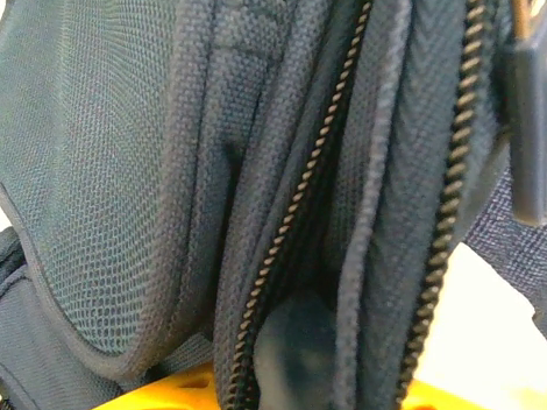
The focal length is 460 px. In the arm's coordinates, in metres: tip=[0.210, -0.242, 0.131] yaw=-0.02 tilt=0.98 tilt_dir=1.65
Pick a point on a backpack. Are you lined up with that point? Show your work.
Backpack: pixel (208, 136)
Going straight down, the gripper lands at: (282, 382)
Gap right in the picture ~ -0.003 m
Gap up in the picture ~ 0.026 m
Picture right, in the arm's axes = (cos(yaw), sin(yaw)) = (cos(-0.02), sin(-0.02)) = (1.000, -0.020)
Picture up, in the arm's axes = (-sin(yaw), cos(yaw)) = (0.020, 1.000)
Move = gap right * picture right + gap up * picture up = -0.003 * (1.000, -0.020) + 0.026 * (0.020, 1.000) = (-0.002, 0.026) m
New position = tip + move = (0.210, -0.242) + (-0.002, 0.026) = (0.208, -0.216) m
Distance to move = sqrt((-0.002)**2 + 0.026**2) = 0.026 m
Lined up (within 0.02 m)? 0.026 >= 0.02, so no
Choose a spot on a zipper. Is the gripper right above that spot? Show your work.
Zipper: pixel (242, 394)
Going straight down, the gripper lands at: (282, 382)
Gap right in the picture ~ -0.002 m
Gap up in the picture ~ -0.006 m
Picture right, in the arm's axes = (cos(yaw), sin(yaw)) = (cos(-0.02), sin(-0.02)) = (1.000, -0.020)
Picture up, in the arm's axes = (-sin(yaw), cos(yaw)) = (0.020, 1.000)
Move = gap right * picture right + gap up * picture up = -0.002 * (1.000, -0.020) + (-0.006) * (0.020, 1.000) = (-0.002, -0.006) m
New position = tip + move = (0.210, -0.242) + (-0.002, -0.006) = (0.208, -0.248) m
Distance to move = sqrt((-0.002)**2 + (-0.006)**2) = 0.006 m
Lined up (within 0.02 m)? 0.006 < 0.02, so yes
